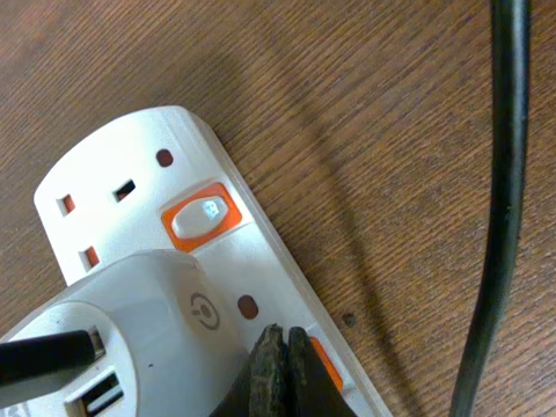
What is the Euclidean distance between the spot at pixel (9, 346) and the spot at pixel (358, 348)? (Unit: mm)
89

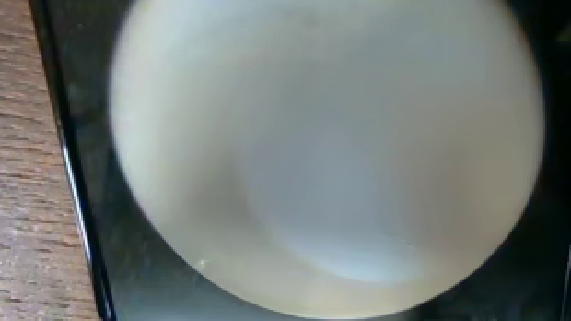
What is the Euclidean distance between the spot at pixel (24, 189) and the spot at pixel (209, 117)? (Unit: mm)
34

